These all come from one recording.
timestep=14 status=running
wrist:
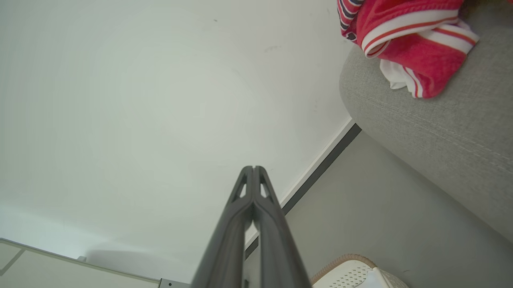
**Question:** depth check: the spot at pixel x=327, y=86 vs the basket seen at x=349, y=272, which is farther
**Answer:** spot at pixel x=327, y=86

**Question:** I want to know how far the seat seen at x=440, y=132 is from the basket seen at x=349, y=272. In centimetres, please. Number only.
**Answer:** 38.7

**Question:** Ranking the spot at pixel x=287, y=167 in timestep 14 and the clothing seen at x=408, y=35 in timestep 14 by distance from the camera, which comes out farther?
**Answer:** spot at pixel x=287, y=167 in timestep 14

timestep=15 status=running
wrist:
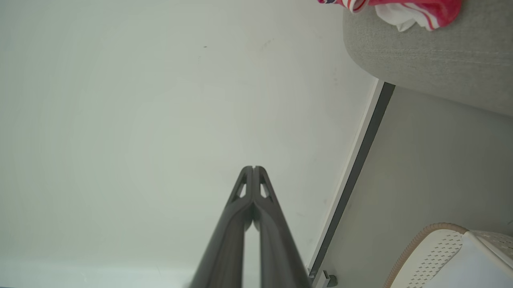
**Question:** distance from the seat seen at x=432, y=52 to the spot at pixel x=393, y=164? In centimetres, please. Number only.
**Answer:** 53.2

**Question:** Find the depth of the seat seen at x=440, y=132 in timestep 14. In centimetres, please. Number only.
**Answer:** 18.7

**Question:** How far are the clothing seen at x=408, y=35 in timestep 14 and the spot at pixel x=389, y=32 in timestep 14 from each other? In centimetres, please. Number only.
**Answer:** 2.6

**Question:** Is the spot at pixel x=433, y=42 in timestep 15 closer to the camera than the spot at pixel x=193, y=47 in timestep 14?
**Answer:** Yes.

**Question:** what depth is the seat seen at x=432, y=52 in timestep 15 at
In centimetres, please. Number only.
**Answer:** 17.6

